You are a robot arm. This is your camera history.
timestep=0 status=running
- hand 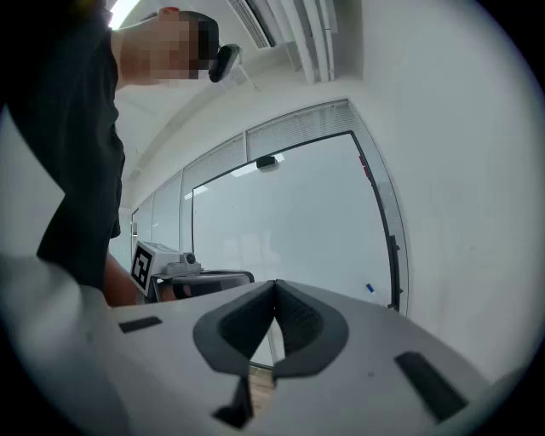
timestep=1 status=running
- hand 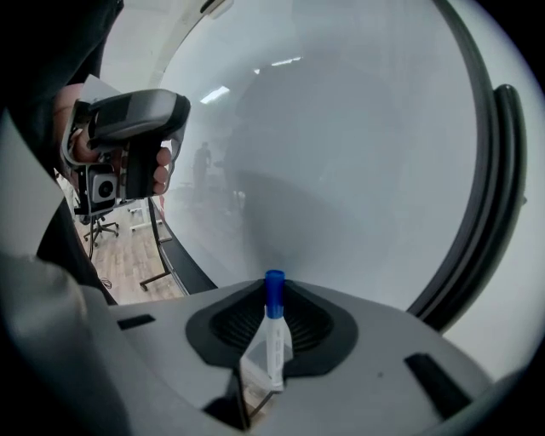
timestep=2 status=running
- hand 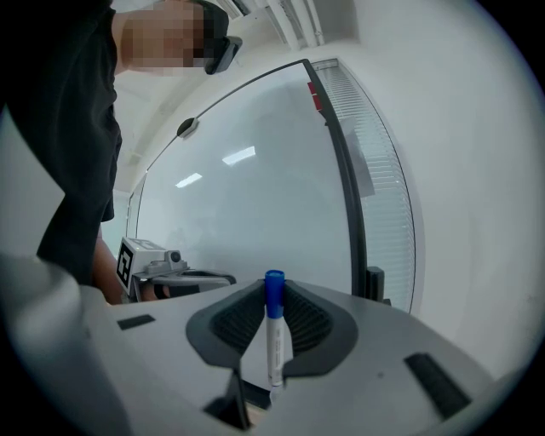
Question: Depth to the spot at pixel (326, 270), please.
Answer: 17.4 cm

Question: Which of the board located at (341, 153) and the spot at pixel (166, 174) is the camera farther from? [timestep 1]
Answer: The spot at pixel (166, 174)

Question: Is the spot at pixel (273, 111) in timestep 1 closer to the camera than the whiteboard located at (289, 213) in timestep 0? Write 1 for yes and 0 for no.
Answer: 1

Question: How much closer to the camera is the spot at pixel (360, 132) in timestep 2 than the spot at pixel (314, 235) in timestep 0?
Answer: 37.6 cm

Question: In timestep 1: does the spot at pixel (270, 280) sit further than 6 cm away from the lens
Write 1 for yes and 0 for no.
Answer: 1

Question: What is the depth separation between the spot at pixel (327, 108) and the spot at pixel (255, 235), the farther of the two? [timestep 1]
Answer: 6.0 cm

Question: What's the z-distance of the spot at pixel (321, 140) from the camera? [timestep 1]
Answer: 7.8 cm

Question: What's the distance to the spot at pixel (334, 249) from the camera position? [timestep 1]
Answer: 8.7 cm

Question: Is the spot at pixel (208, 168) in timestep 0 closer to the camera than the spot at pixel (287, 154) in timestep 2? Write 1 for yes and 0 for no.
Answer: 0

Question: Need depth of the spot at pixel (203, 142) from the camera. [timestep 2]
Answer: 38.1 cm

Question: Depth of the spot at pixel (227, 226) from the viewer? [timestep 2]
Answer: 26.8 cm

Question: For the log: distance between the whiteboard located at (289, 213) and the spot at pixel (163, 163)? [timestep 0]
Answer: 334.2 cm

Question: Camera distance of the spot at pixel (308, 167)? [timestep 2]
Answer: 20.9 cm

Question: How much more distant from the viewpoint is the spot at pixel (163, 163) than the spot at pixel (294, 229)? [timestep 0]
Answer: 167.6 cm

